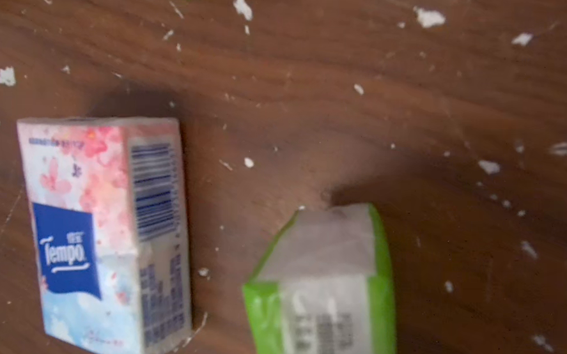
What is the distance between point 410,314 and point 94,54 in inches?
5.58

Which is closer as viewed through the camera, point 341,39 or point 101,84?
point 341,39

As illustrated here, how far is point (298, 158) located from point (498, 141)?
0.06m

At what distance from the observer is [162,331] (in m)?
0.15

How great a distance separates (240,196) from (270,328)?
0.244 ft

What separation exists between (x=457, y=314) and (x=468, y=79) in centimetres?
5.7

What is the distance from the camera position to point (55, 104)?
7.24 inches

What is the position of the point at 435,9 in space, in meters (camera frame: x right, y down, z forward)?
(0.038, -0.039, 0.104)

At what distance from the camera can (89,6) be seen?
6.52 inches

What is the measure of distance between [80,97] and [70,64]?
0.01 metres

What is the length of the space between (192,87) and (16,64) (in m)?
0.10

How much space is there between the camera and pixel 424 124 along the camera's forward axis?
10.9 centimetres

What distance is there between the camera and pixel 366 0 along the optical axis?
11.2cm

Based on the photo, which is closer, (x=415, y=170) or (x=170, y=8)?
(x=415, y=170)

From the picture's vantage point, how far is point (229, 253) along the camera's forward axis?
14.9 centimetres

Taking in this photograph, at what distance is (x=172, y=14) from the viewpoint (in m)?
0.15

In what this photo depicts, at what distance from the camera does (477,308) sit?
10.9 centimetres

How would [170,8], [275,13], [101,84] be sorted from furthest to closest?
[101,84], [170,8], [275,13]

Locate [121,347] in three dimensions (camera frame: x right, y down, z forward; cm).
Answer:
(-5.3, 5.3, 14.6)

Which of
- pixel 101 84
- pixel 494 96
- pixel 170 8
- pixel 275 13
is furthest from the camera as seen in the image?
pixel 101 84

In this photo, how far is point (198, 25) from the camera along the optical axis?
141mm

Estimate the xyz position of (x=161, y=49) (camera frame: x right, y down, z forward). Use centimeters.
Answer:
(-4.1, -4.1, 15.1)
